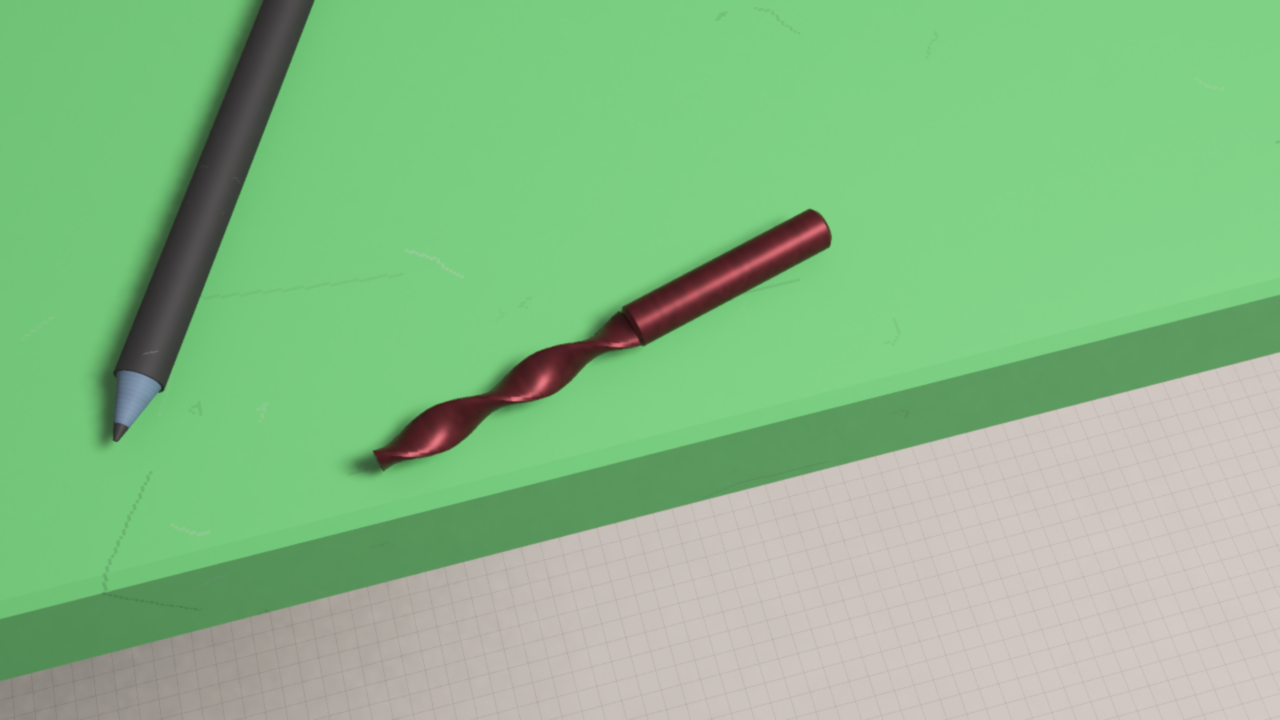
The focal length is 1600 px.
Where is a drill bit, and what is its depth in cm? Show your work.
Position in the image: (617, 334)
Edge pixels: (377, 461), (827, 224)
Size in the image = √((827 - 377)² + (461 - 224)²) = 509 px
True size ≈ 7.8 cm
Depth = focal length × true size / size in the image = 1600 × 7.8 / 509 = 24.5 cm
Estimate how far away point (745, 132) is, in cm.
26.4
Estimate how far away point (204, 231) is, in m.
0.250
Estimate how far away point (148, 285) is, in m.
0.247
